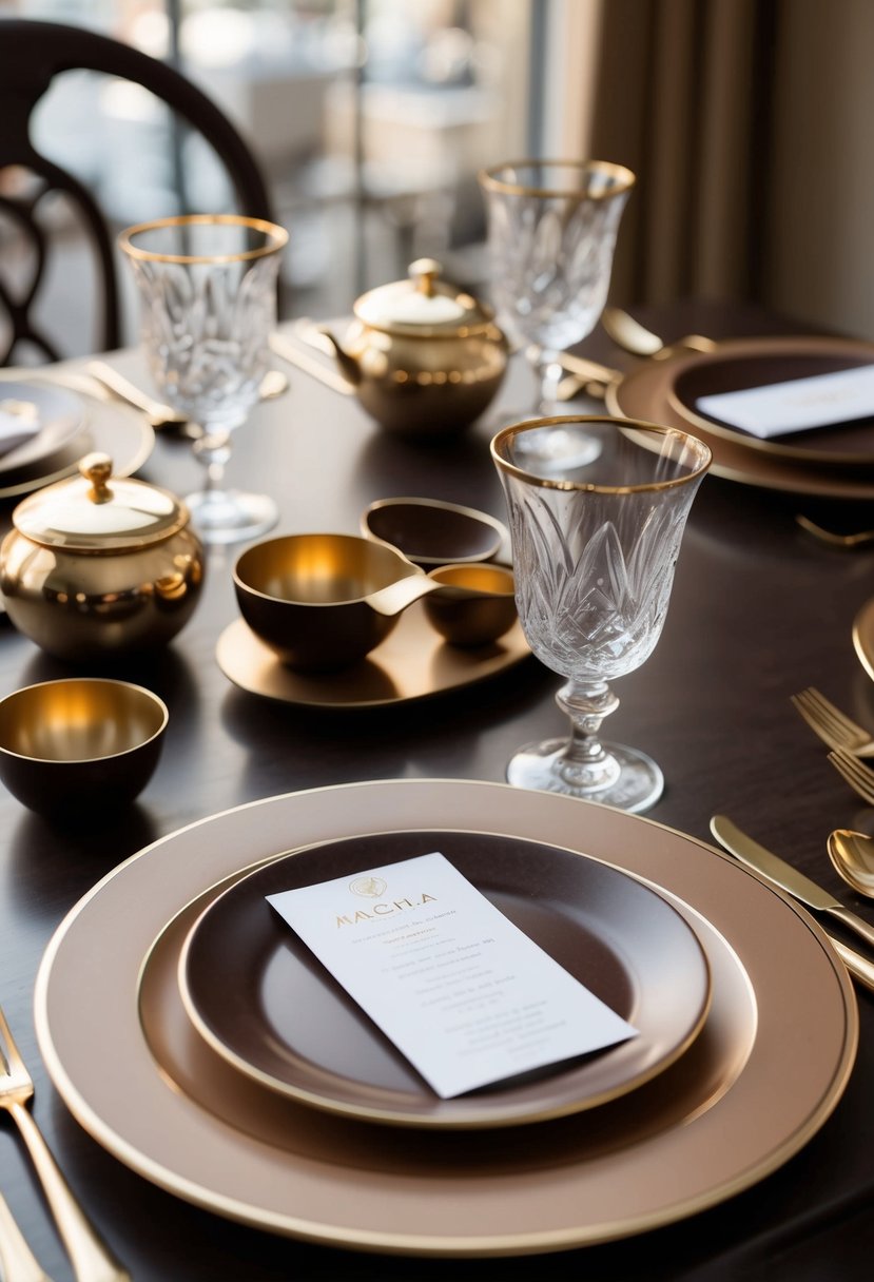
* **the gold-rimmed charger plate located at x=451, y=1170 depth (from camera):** 79.4 centimetres.
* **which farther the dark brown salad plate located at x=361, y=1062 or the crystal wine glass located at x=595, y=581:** The crystal wine glass.
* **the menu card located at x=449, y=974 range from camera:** 88.6 centimetres.
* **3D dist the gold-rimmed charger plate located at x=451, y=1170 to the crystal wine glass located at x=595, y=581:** 32.8 centimetres.
